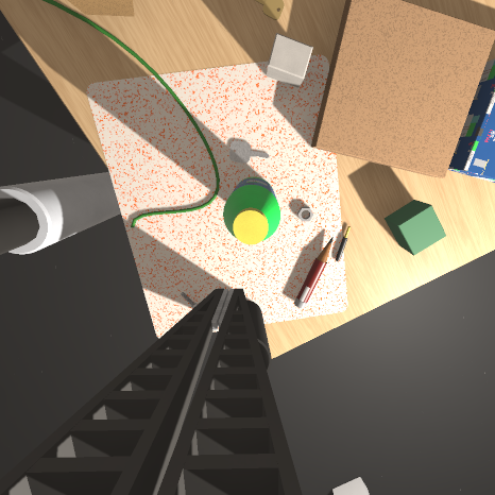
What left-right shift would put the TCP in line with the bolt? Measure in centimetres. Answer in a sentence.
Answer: My estimate is 10.8 cm left.
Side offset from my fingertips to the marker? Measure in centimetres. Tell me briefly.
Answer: From here, 7.6 cm right.
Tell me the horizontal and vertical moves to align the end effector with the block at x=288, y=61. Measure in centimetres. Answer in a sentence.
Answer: Move the gripper 3.8 cm right and 16.8 cm up.
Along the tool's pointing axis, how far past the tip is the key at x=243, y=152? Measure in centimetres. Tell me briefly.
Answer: Looks like 29.3 cm.
